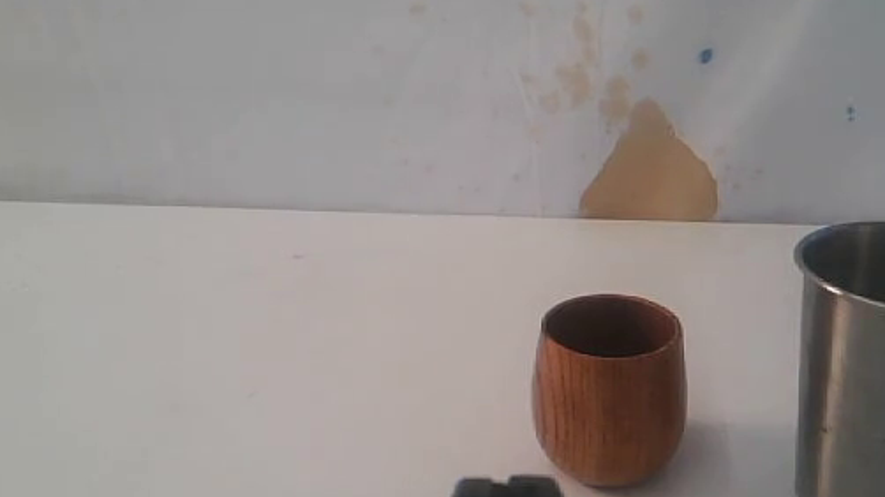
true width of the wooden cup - 7.0 cm
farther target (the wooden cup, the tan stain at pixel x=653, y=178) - The tan stain
